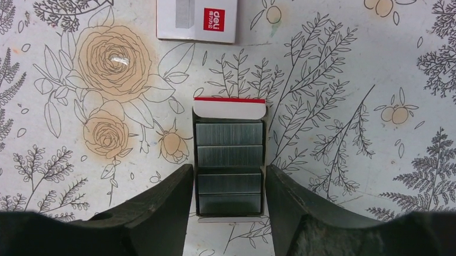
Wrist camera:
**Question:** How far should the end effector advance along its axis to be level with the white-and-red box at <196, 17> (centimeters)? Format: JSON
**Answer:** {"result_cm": 3.9}

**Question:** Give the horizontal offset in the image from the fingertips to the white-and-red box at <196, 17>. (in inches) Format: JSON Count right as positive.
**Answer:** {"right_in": -0.6}

